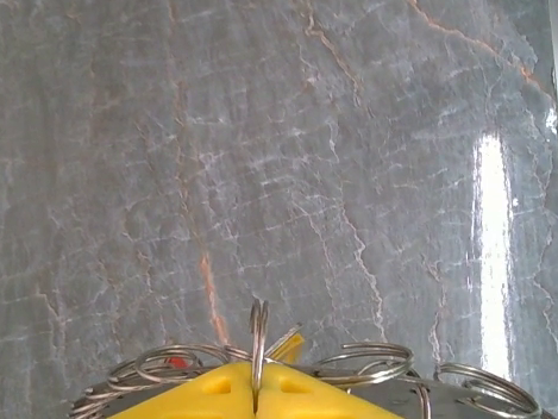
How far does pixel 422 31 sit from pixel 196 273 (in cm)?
19.8

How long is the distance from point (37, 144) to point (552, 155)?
0.301m

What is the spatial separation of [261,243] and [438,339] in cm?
10.4

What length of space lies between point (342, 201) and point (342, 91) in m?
0.069

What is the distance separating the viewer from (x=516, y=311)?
9.57 inches

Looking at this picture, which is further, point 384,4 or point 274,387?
point 384,4

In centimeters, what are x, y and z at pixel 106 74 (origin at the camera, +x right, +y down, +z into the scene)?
(-11.1, -8.7, 29.4)

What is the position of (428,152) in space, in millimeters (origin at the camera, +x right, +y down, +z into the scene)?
(84, -32, 269)

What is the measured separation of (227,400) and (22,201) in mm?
250

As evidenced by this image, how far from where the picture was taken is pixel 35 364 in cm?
24.6

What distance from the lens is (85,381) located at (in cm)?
24.2

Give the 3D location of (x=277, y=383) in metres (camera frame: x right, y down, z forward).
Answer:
(0.000, 0.031, 0.082)

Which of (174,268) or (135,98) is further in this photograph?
(135,98)

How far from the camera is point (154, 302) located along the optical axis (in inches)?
9.94

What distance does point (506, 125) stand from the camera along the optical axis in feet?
0.889

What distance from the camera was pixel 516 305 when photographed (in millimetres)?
244

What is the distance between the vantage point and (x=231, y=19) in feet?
0.985

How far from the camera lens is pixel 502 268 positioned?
0.818ft

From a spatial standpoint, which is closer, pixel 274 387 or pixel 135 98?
pixel 274 387

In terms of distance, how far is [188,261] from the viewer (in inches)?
10.16

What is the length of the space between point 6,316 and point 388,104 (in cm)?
25.1

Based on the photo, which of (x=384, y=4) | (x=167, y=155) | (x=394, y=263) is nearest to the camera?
(x=394, y=263)

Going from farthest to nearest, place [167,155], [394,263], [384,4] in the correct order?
[384,4] > [167,155] > [394,263]
